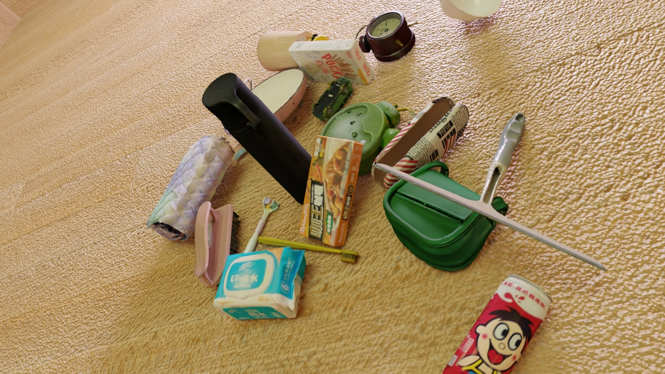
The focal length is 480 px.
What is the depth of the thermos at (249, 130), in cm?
70.1
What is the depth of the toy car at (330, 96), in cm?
86.5
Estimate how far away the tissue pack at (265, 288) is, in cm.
69.0
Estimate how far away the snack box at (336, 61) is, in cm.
89.2
